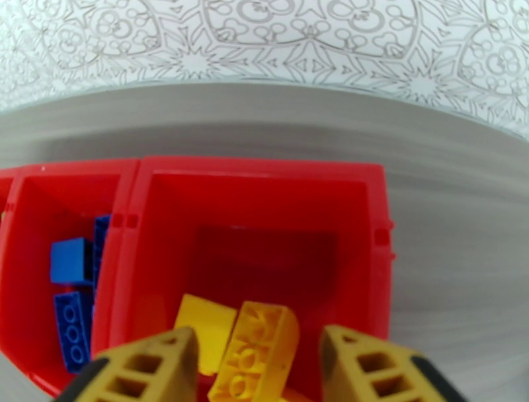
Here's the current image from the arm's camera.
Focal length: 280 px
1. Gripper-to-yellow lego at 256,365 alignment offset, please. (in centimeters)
left by 0.5 centimetres and down by 4.8 centimetres
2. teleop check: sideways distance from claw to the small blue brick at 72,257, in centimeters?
left by 14.0 centimetres
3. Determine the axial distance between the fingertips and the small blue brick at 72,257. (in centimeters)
approx. 6.7 centimetres
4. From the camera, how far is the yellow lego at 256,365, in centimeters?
approx. 12.6 centimetres
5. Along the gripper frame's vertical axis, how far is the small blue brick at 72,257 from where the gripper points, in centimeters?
down by 2.4 centimetres
